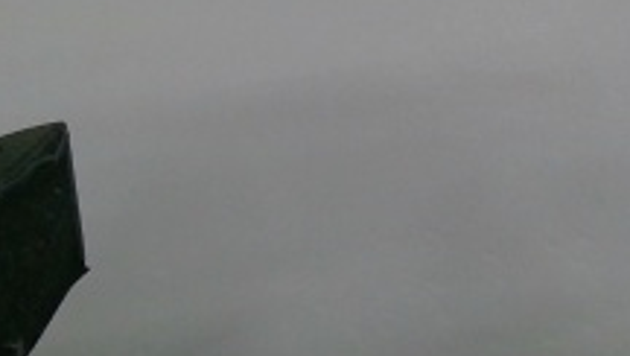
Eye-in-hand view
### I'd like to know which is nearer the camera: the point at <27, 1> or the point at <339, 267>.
point at <339, 267>

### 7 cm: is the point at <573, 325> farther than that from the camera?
Yes

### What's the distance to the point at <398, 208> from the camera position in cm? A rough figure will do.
15

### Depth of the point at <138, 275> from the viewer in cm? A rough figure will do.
14

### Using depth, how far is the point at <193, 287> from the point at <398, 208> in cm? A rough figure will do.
5

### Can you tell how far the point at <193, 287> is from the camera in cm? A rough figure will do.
14

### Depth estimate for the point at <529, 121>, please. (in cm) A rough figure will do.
16

